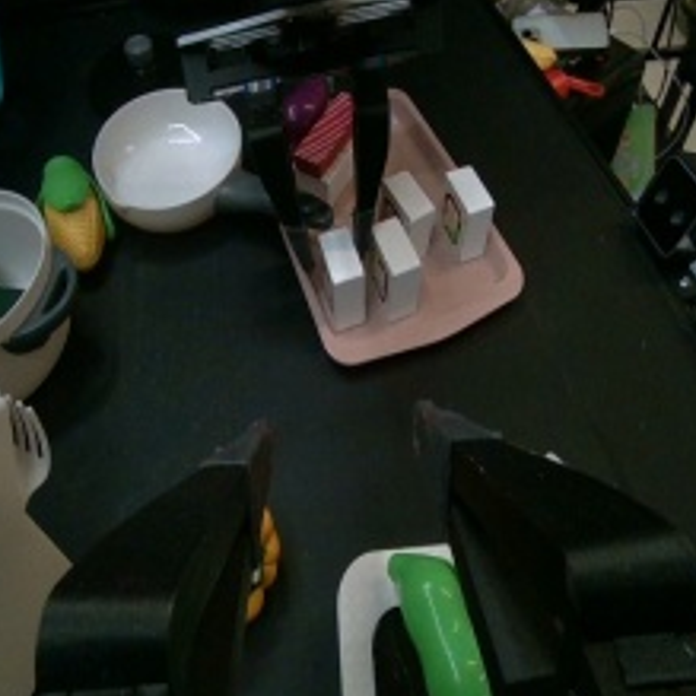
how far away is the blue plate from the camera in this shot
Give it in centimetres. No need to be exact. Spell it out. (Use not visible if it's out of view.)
not visible
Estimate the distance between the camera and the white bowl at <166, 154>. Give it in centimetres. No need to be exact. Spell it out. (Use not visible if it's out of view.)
thirty-nine centimetres
